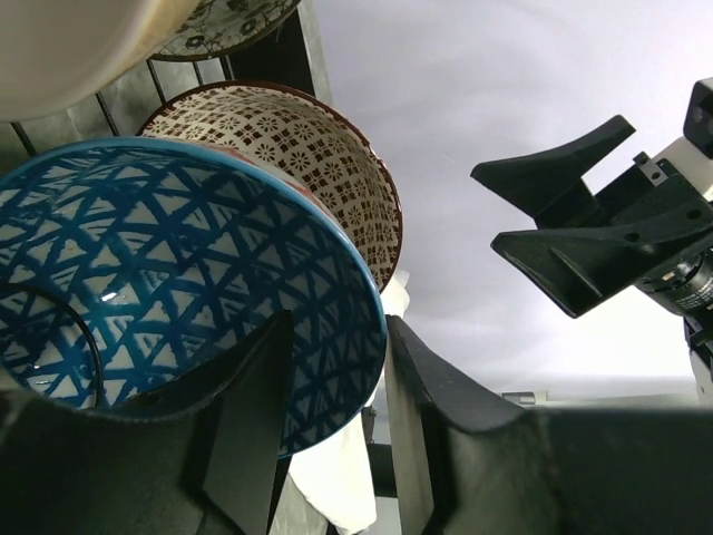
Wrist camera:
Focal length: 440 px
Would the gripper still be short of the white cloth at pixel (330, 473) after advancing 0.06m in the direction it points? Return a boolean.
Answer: False
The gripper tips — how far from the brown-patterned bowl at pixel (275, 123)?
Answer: Roughly 0.084m.
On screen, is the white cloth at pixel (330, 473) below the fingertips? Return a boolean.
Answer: True.
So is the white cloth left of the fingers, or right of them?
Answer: Left.
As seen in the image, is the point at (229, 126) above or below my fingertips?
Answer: Above.
